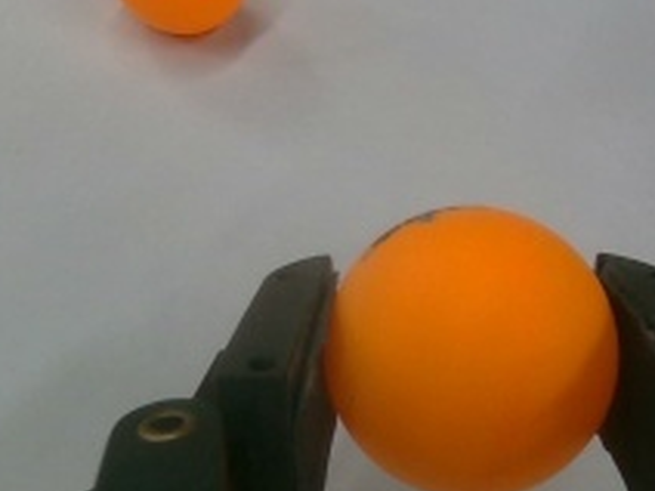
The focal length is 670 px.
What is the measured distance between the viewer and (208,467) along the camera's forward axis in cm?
6.1

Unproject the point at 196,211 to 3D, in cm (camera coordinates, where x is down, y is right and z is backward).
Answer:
(-0.9, -3.3, -17.6)

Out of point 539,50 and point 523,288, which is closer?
point 523,288

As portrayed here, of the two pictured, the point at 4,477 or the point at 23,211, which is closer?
the point at 4,477

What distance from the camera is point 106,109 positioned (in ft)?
0.629

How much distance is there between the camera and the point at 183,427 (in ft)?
0.220

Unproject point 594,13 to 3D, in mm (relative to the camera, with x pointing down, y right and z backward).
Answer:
(-86, 99, -240)

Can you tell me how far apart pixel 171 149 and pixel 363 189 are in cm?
5.2

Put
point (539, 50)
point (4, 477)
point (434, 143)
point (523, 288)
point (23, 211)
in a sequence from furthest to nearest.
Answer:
point (539, 50) > point (434, 143) > point (23, 211) > point (4, 477) > point (523, 288)

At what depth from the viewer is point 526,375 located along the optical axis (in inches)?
2.56

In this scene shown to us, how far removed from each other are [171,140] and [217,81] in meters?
0.026

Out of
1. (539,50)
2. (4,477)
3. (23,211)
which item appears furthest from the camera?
(539,50)

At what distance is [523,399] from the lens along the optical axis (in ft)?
0.214

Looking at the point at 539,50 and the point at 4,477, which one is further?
the point at 539,50

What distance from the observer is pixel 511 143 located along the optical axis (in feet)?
0.658

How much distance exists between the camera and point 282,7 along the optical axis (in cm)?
22.2

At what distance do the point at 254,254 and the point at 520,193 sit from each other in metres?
0.078

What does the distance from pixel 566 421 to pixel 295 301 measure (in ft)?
0.117

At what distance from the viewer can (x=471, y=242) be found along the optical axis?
7.0cm

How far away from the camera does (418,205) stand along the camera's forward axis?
0.605ft

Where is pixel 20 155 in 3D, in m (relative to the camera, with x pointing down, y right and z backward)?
(-0.023, -0.077, -0.180)

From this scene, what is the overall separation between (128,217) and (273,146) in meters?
0.044
